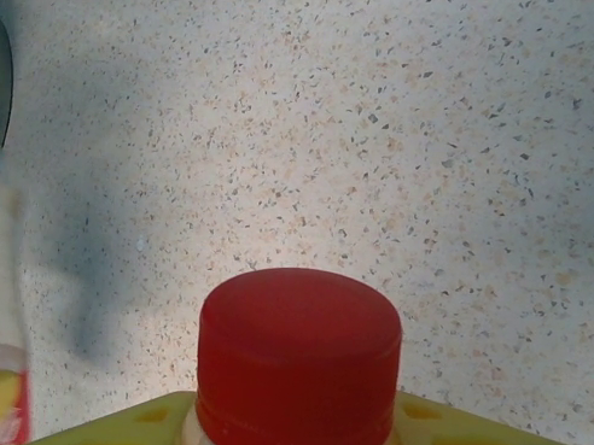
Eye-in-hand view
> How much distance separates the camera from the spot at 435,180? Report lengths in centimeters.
Approximately 19.2 cm.
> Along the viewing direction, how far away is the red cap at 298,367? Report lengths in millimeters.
Approximately 62 mm.
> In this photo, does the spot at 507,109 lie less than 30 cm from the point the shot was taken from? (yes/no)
Yes.
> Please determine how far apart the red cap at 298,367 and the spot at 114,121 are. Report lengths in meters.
Approximately 0.303 m.
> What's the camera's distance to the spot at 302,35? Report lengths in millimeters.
Approximately 238 mm.
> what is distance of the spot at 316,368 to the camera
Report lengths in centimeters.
Approximately 6.3 cm.
